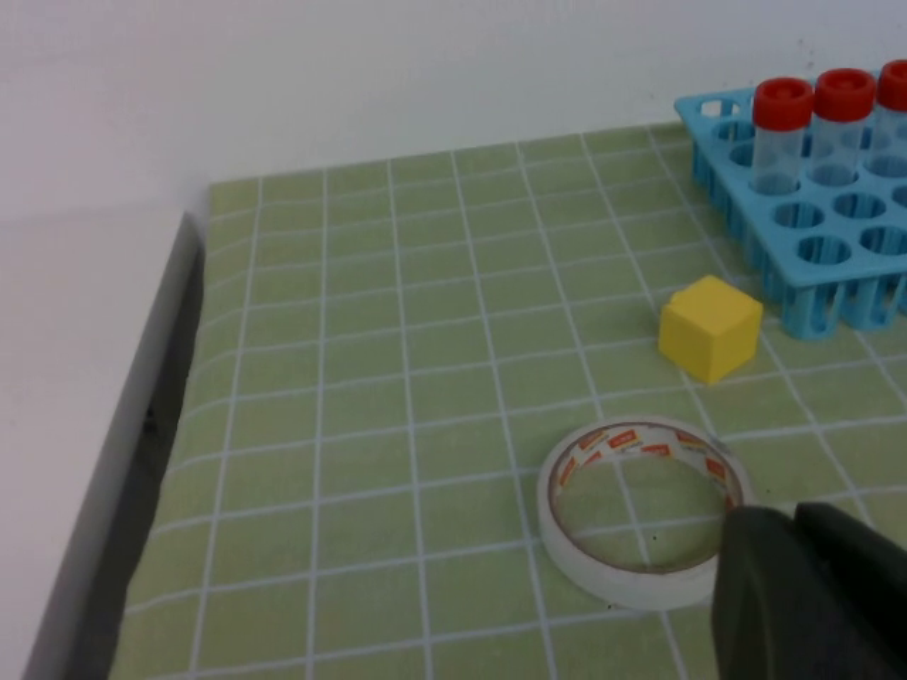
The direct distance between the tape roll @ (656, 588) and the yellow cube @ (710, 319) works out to 0.155m.
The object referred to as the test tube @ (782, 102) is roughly 0.065m long.
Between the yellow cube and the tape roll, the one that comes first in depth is the tape roll.
